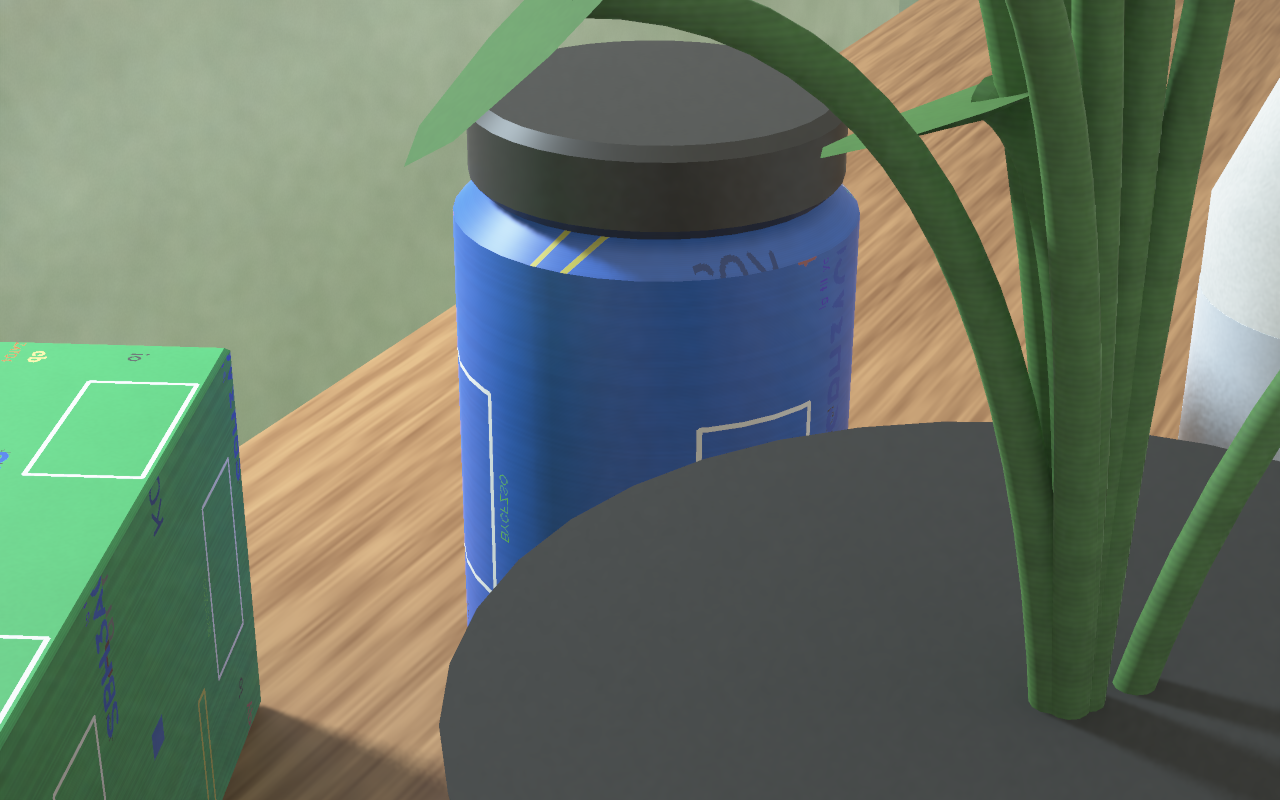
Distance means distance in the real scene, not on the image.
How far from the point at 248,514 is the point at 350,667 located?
6.8cm

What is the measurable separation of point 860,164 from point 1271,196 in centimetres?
35.3

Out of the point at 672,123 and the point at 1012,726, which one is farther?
the point at 672,123

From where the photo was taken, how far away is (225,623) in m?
0.35

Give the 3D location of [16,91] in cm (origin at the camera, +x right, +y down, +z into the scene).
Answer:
(-21.6, -10.7, 70.6)

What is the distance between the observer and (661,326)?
0.31 metres

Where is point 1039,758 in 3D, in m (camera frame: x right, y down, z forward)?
(0.036, 0.032, 0.184)

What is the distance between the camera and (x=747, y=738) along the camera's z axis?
0.19 metres

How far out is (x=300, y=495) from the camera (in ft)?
1.50

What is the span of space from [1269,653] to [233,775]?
8.41 inches

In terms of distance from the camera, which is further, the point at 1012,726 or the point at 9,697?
the point at 9,697

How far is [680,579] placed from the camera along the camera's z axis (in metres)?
0.21

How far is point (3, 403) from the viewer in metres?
0.33

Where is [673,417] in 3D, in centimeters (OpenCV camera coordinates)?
(0.5, 0.3, 31.9)

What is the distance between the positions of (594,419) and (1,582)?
9.3 cm

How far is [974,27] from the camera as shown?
0.82 m

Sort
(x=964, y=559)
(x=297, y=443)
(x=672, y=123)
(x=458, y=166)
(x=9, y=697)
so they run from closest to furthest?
(x=964, y=559)
(x=9, y=697)
(x=672, y=123)
(x=297, y=443)
(x=458, y=166)

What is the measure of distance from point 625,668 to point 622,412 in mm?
125

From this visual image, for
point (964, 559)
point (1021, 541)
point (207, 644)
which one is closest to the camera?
point (1021, 541)

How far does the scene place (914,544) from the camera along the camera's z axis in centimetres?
21.9

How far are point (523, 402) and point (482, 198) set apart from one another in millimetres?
34

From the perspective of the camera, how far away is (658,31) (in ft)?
3.79

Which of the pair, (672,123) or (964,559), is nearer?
(964,559)
